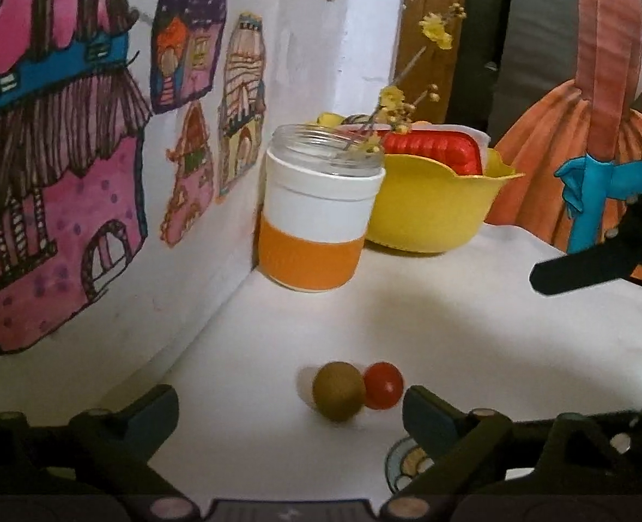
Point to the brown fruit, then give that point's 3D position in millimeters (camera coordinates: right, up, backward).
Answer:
(338, 392), at (9, -63, -188)

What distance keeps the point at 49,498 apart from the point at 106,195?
92 mm

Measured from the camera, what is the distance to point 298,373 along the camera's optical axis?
21.9 centimetres

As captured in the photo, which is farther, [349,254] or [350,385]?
[349,254]

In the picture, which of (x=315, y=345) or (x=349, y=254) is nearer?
(x=315, y=345)

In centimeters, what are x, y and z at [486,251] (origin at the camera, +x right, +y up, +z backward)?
(18.7, 1.3, -42.9)

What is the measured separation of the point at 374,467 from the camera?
17.0 centimetres

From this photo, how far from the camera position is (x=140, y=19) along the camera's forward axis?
99 mm

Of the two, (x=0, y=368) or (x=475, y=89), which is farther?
(x=475, y=89)

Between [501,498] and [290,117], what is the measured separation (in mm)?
312

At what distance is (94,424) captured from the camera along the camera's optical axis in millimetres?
86

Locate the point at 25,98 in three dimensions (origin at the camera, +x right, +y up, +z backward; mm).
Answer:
(-70, 41, -72)

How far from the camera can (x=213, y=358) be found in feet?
0.707

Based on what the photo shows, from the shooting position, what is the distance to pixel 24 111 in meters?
0.074

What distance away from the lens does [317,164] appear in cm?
25.6

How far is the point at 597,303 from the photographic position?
0.372 meters

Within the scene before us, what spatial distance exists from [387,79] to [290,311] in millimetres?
360

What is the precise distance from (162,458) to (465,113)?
0.711m
